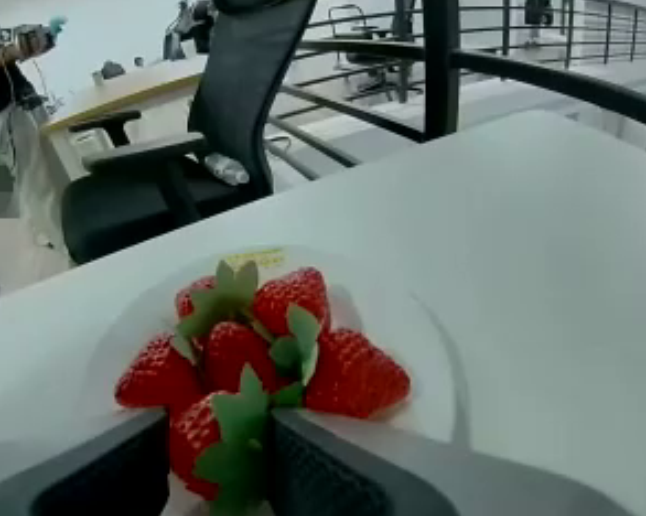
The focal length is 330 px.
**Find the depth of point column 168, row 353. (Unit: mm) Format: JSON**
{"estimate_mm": 114}

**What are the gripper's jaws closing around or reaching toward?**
The jaws are around the green leaves of the nearest strawberry.

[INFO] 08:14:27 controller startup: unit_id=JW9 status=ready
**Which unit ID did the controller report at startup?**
JW9

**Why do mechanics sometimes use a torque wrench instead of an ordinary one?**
A torque wrench lets them tighten a bolt to a set torque, so it is neither too loose nor too tight.

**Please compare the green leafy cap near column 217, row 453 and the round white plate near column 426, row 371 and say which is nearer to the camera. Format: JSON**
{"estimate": "green leafy cap"}

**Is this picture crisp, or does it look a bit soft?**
A bit soft and blurry

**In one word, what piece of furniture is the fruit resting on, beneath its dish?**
Table

